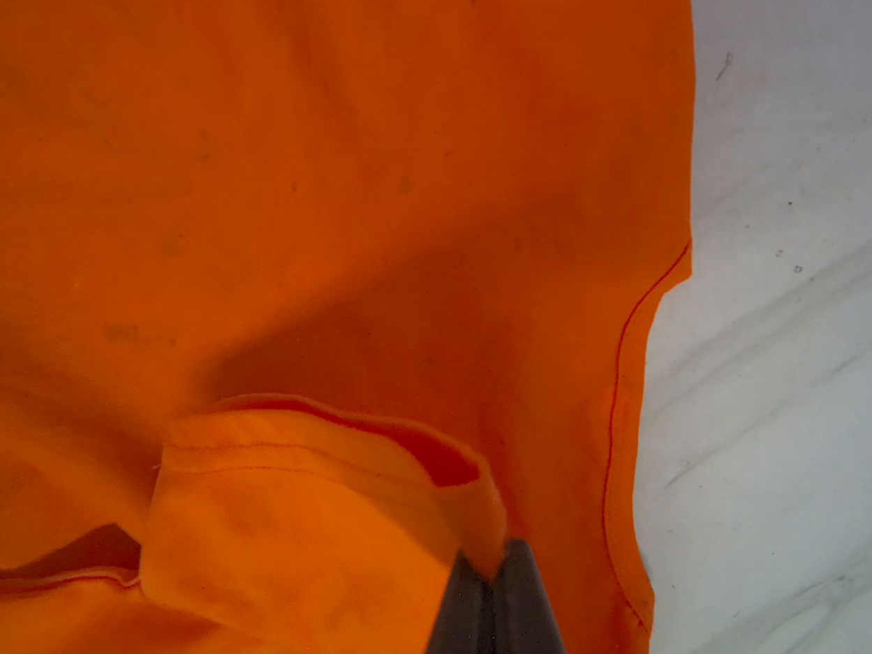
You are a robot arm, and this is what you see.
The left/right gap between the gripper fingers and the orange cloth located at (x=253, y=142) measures 9.0 cm to the left.
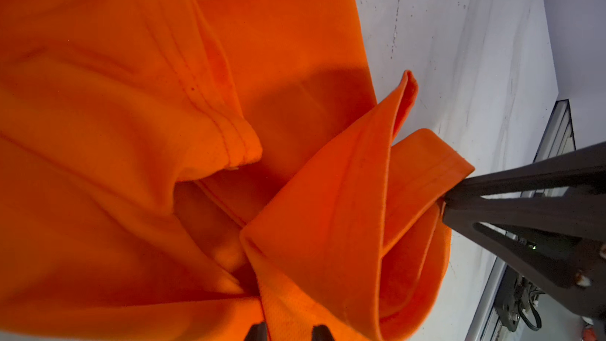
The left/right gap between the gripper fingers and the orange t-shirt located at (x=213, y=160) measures 3.0 cm to the left.
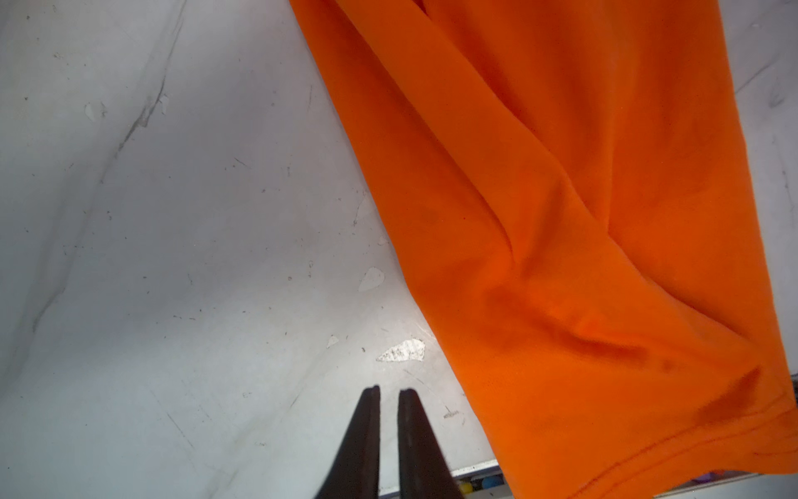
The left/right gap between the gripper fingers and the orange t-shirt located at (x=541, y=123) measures 6.8 cm to the right.
